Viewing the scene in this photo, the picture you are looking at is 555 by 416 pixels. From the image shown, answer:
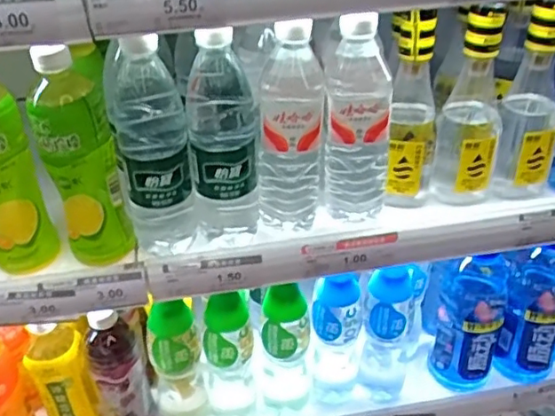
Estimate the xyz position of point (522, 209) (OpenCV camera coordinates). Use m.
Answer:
(0.267, 0.002, 0.647)

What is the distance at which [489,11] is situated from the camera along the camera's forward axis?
1.822ft

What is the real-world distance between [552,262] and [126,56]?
0.576 m

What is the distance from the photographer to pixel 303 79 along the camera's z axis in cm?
54.8

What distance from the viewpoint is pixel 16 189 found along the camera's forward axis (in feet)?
1.785

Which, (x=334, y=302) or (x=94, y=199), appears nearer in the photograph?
(x=94, y=199)

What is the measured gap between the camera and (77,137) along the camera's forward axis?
20.00 inches

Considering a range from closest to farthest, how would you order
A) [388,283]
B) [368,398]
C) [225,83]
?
1. [225,83]
2. [388,283]
3. [368,398]

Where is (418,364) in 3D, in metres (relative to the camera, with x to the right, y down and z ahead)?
(0.210, 0.232, 0.881)

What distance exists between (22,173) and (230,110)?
20.1cm

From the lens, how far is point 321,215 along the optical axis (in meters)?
0.626

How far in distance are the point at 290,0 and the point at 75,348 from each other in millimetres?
461

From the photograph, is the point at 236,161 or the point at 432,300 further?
the point at 432,300

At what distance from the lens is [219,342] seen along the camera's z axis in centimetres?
69.1

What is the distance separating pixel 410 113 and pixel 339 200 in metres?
0.134

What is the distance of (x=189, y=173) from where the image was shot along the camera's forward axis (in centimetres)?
57.3

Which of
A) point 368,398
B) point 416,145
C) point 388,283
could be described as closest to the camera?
point 416,145

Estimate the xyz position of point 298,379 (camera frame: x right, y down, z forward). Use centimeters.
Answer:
(3.0, 23.9, 82.3)

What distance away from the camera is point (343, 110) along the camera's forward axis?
1.805ft

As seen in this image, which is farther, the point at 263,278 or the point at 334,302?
the point at 334,302

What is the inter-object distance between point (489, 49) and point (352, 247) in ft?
0.776

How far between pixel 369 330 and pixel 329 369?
0.261 ft

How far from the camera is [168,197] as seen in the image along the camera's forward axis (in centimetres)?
55.9
